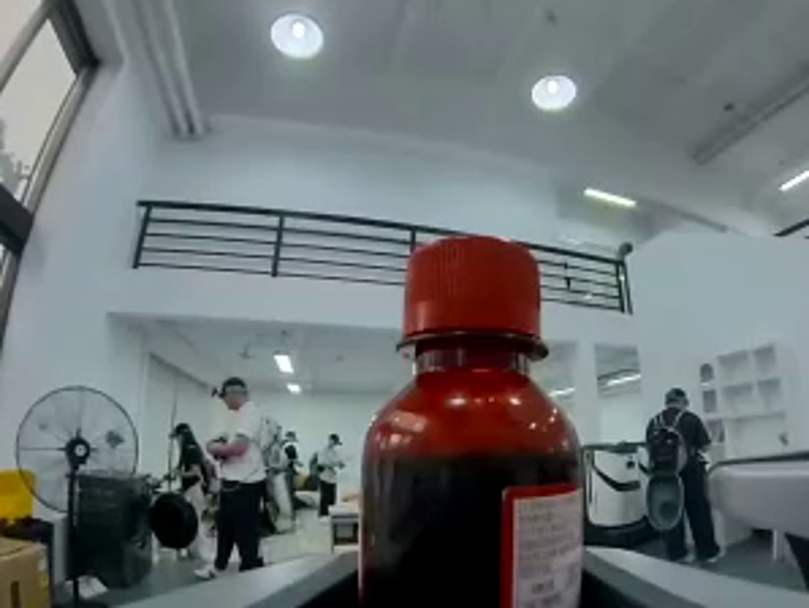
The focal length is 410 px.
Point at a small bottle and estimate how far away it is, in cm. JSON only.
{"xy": [471, 530], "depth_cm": 7.7}
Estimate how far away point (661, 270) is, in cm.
487.8
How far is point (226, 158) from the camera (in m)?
4.128
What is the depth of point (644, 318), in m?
5.026
